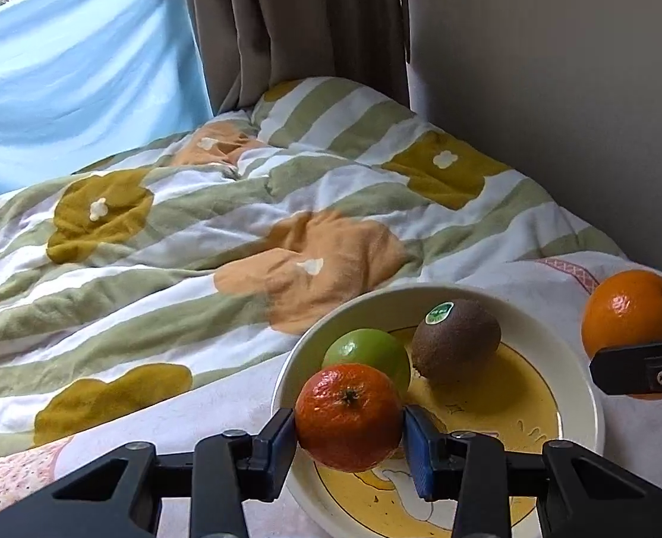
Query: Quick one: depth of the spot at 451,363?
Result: Its depth is about 26.3cm.
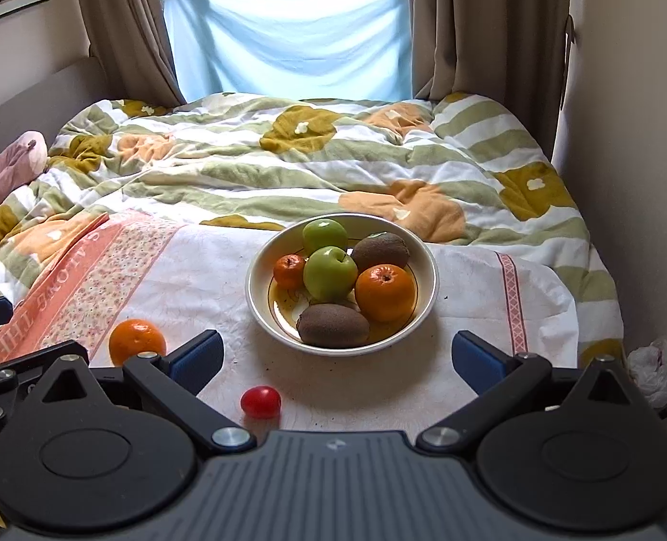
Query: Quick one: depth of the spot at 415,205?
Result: Its depth is about 77.9cm.
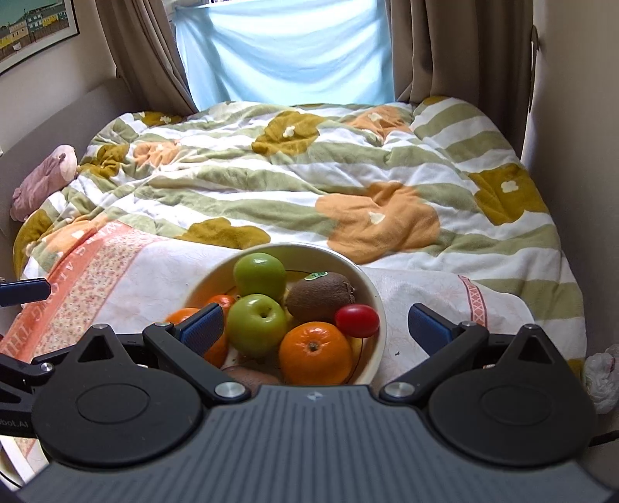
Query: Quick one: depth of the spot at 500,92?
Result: Its depth is about 90.6cm.
